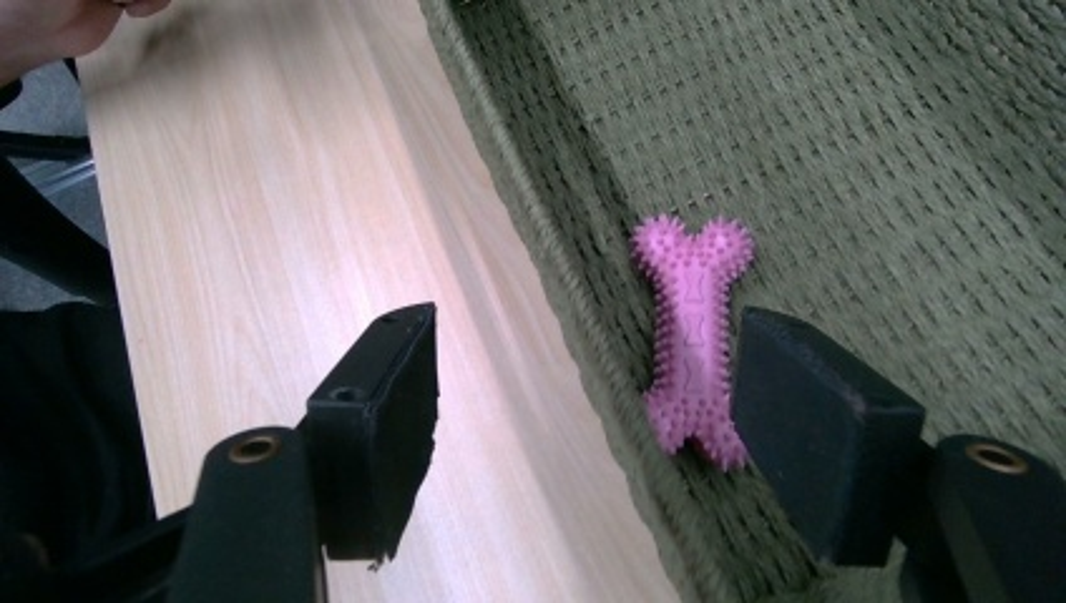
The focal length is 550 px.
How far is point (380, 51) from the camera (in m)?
0.36
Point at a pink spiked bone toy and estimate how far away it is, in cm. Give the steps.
Pixel: (690, 265)
Opposite edges: (685, 439), (693, 236)
Size in the image = sqrt((693 - 685)**2 + (439 - 236)**2) = 203 px
True size ~ 9.5 cm
Distance = focal length * true size / size in the image = 550 * 9.5 / 203 = 25.7 cm
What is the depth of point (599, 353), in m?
0.16
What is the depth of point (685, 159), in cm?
30.2
